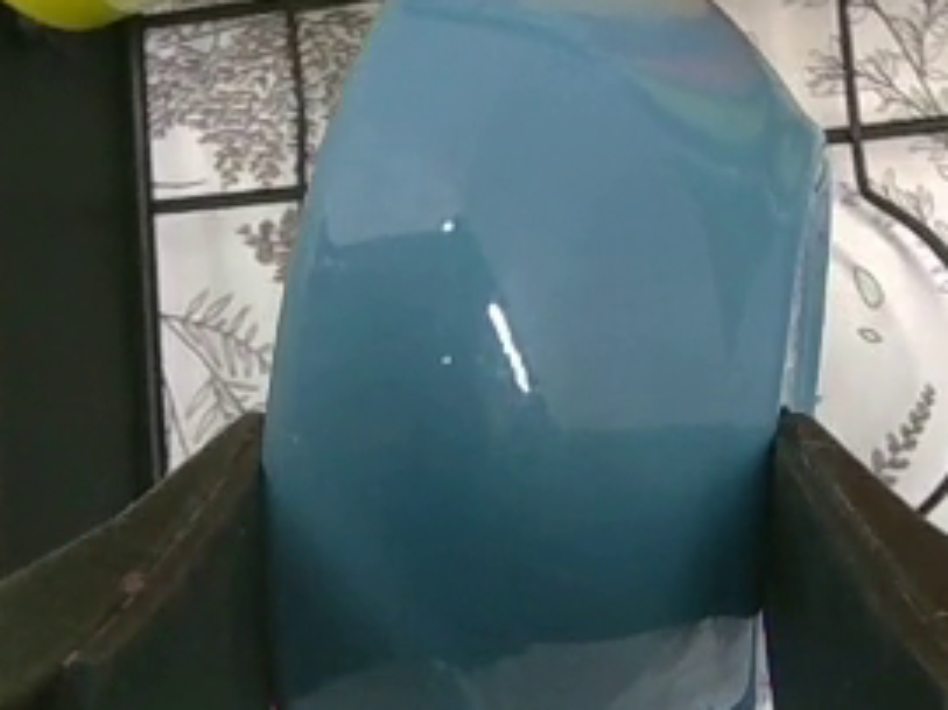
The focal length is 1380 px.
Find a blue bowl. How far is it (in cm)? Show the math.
Location: (540, 361)
Opposite edges: (276, 361), (774, 433)
Apparent size = sqrt((774 - 276)**2 + (433 - 361)**2) = 503 px
Real size ~ 4.9 cm
Distance = focal length * real size / apparent size = 1380 * 4.9 / 503 = 13.4 cm
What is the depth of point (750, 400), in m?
0.135
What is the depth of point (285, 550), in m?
0.127
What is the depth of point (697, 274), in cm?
13.4
